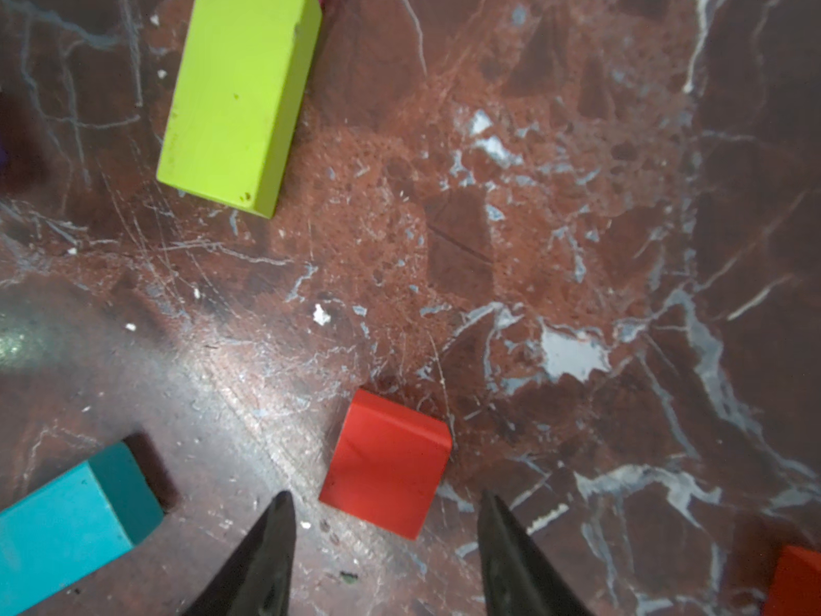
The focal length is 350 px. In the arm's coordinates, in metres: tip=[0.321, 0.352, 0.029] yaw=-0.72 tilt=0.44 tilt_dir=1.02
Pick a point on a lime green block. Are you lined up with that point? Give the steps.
Lime green block: at (251, 35)
Going straight down, the gripper lands at: (387, 497)
Error right in the image ≈ -0.037 m
Error up in the image ≈ 0.118 m
Image right, in the arm's axes = (cos(yaw), sin(yaw)) = (cos(-0.72), sin(-0.72)) = (0.752, -0.659)
Image up, in the arm's axes = (-sin(yaw), cos(yaw)) = (0.659, 0.752)
Move = error right * image right + error up * image up = -0.037 * (0.752, -0.659) + 0.118 * (0.659, 0.752) = (0.050, 0.113) m
Goal = tip + move = (0.321, 0.352) + (0.050, 0.113) = (0.371, 0.465) m
Distance to move = sqrt(0.050^2 + 0.113^2) = 0.124 m
Lined up (within 0.02 m)? 0.124 >= 0.02, so no
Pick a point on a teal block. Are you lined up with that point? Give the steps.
Teal block: at (81, 521)
Going straight down, the gripper lands at: (387, 497)
Error right in the image ≈ -0.094 m
Error up in the image ≈ -0.012 m
Image right, in the arm's axes = (cos(yaw), sin(yaw)) = (cos(-0.72), sin(-0.72)) = (0.752, -0.659)
Image up, in the arm's axes = (-sin(yaw), cos(yaw)) = (0.659, 0.752)
Move = error right * image right + error up * image up = -0.094 * (0.752, -0.659) + (-0.012) * (0.659, 0.752) = (-0.079, 0.053) m
Goal = tip + move = (0.321, 0.352) + (-0.079, 0.053) = (0.242, 0.405) m
Distance to move = sqrt((-0.079)^2 + 0.053^2) = 0.095 m
Lined up (within 0.02 m)? 0.095 >= 0.02, so no
